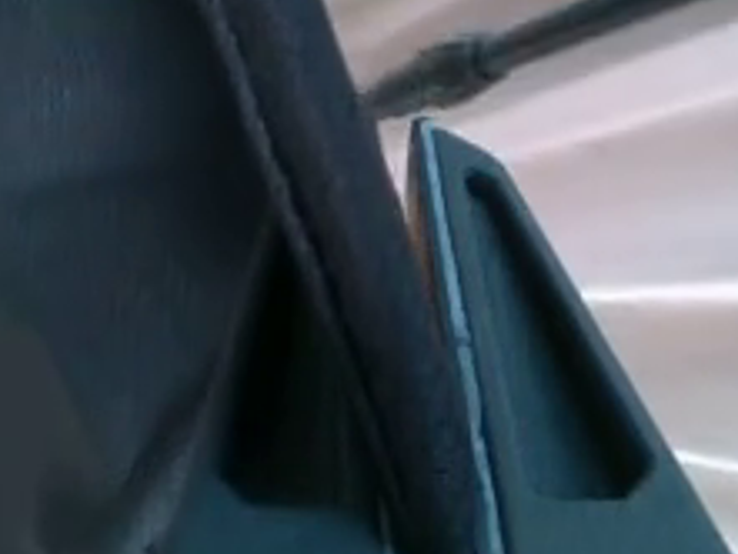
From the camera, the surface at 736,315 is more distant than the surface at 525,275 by 78.9 centimeters.
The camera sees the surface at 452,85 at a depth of 52.8 centimeters.
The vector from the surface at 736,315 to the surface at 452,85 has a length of 46.4 centimeters.
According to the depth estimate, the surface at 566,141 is 90.9 centimeters from the camera.
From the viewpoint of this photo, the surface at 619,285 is 99.4 centimeters away.
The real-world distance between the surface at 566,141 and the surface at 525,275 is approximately 82.6 centimeters.
